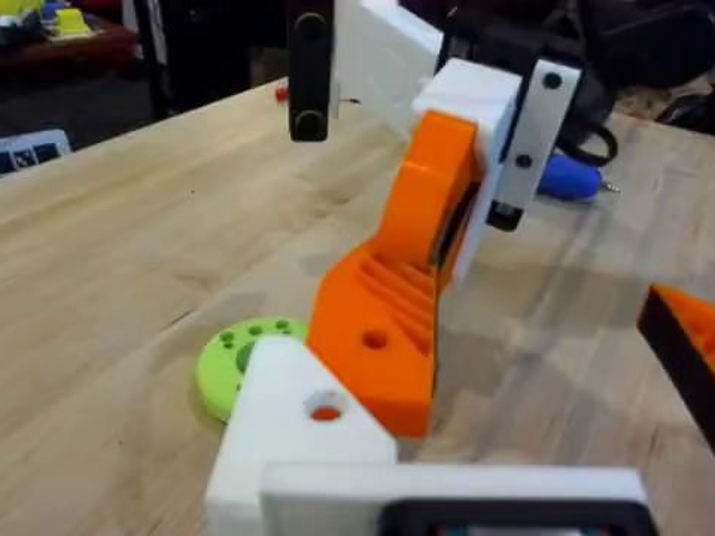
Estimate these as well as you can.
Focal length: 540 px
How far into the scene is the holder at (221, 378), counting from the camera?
roughly 35.1 cm
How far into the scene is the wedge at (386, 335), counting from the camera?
roughly 15.7 cm
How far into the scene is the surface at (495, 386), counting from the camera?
roughly 37.8 cm
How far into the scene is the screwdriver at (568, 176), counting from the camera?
roughly 58.4 cm
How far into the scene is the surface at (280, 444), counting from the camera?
roughly 9.8 cm
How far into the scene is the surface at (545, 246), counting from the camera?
roughly 52.8 cm
